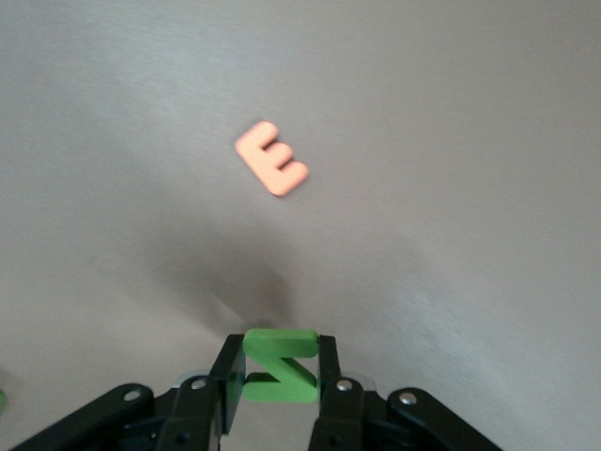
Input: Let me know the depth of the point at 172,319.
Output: 0.182 m from the camera.
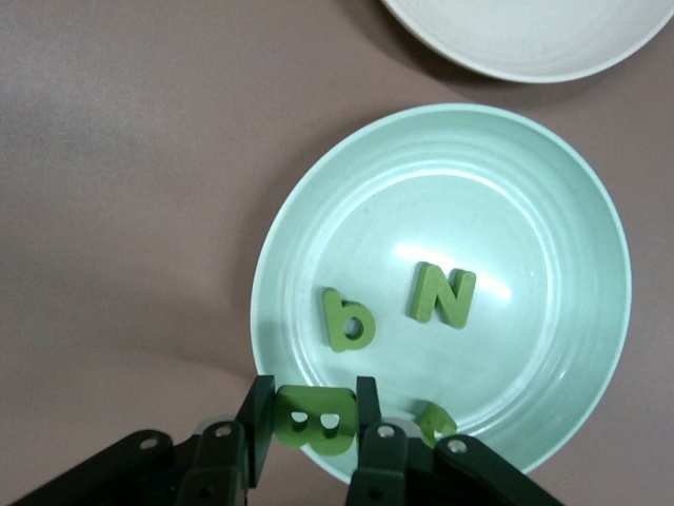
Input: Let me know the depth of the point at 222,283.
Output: 0.204 m from the camera.
